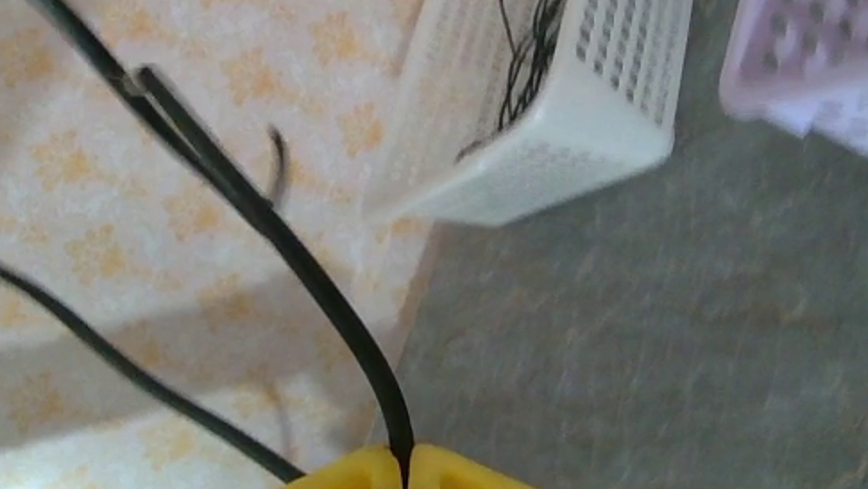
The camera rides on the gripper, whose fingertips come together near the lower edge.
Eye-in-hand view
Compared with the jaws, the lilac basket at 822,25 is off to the right.
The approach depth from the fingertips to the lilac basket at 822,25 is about 20 cm.
